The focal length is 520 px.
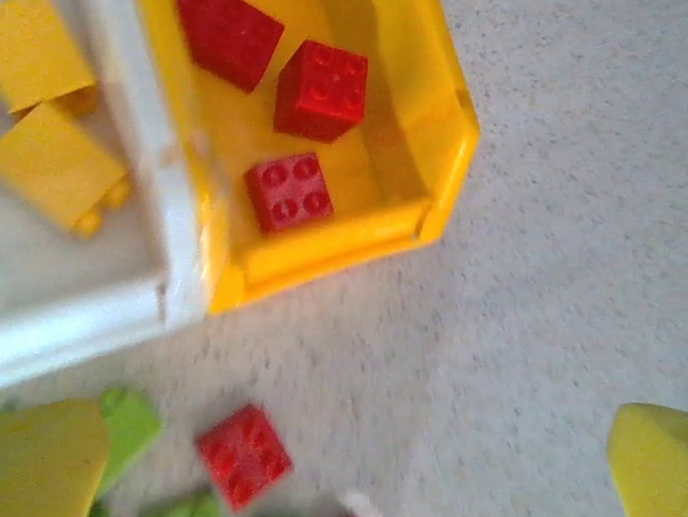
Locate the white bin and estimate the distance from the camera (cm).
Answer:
(137, 120), 15.7 cm

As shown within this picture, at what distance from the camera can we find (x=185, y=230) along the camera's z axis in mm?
168

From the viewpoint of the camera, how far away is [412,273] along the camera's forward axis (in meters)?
0.28

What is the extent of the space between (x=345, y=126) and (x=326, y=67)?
0.03 m

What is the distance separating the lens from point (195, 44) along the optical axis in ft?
0.74

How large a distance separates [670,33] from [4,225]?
1.559 ft

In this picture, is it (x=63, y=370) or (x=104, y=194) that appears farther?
(x=63, y=370)

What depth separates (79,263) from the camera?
0.716 feet

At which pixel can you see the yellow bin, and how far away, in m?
(444, 100), 0.213 m

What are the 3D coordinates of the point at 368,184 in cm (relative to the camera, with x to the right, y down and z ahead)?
(1.3, -4.0, 27.5)

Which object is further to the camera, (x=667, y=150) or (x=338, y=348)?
(x=667, y=150)

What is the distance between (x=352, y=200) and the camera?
10.67 inches

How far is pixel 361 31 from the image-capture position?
24.3 centimetres

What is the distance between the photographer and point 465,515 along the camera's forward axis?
0.942 ft

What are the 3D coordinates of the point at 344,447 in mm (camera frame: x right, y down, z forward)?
(0, 94, 261)

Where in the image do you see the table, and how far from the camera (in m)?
[561,254], 0.333 m

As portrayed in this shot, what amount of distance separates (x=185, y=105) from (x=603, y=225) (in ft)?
0.98

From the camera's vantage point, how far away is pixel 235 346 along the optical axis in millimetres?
243

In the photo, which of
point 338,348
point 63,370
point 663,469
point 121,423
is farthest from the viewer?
point 338,348
